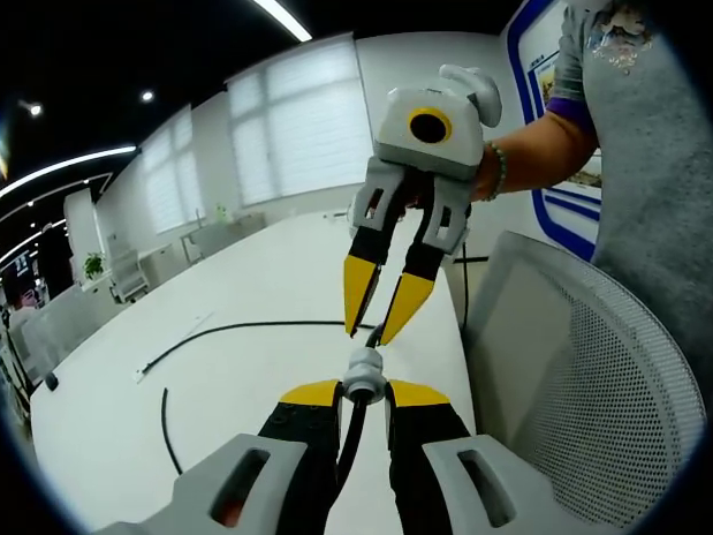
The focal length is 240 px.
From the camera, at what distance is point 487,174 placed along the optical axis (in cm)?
21.1

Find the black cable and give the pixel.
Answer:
(349,436)

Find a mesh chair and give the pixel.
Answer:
(589, 375)

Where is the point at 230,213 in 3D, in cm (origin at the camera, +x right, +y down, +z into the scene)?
(-166.1, -71.2, 286.1)

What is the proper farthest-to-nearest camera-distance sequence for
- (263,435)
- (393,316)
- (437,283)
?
(437,283), (393,316), (263,435)

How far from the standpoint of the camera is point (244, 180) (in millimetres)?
2659

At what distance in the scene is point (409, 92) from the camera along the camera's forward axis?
0.12 metres

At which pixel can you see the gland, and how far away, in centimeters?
(364,371), 10.6 centimeters

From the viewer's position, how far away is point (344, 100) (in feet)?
6.93

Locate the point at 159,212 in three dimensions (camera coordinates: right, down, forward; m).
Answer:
(-3.508, -0.987, 3.195)

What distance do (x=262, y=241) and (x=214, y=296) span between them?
2.464ft

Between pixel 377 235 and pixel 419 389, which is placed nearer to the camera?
pixel 419 389

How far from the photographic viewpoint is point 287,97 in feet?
7.20

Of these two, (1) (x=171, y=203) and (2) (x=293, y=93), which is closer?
(2) (x=293, y=93)

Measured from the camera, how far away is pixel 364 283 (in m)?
0.15

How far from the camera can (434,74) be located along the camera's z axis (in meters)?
1.79

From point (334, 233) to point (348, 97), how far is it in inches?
72.40

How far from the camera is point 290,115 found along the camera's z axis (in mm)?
2274

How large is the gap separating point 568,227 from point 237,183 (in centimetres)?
348.4

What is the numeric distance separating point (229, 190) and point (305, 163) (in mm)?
1149
